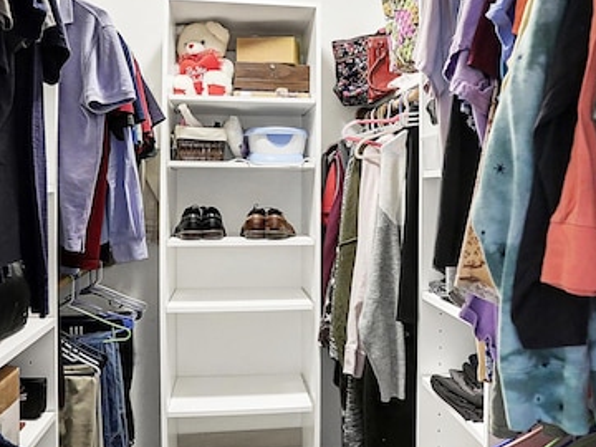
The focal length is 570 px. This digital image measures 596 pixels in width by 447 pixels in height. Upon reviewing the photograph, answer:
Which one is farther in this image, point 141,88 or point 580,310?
point 141,88

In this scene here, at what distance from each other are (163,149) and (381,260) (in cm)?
92

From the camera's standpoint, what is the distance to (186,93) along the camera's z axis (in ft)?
6.94

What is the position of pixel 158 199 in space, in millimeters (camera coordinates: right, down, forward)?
(-585, -104, 2401)

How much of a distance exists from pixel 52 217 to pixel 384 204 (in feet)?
3.12

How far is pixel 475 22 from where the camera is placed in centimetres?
92

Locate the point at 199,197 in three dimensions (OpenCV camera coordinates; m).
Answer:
(-0.43, -0.12, 2.49)

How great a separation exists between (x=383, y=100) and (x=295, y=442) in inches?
62.4

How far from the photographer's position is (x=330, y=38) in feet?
8.24

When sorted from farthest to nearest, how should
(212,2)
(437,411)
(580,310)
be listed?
(212,2), (437,411), (580,310)

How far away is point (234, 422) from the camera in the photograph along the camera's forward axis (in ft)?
8.58

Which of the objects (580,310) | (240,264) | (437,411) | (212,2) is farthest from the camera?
(240,264)

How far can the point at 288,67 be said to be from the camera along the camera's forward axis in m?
2.18

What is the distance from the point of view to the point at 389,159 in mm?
1791

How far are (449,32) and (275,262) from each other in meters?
1.50

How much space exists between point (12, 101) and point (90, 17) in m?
0.64

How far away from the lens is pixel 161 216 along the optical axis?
211cm

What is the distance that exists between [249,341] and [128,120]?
125cm

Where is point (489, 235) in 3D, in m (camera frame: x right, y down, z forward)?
(0.26, 0.02, 0.76)

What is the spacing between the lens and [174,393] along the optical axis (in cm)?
239

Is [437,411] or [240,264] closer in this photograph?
[437,411]

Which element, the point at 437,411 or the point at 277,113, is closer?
the point at 437,411

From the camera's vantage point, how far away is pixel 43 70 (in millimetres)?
1241
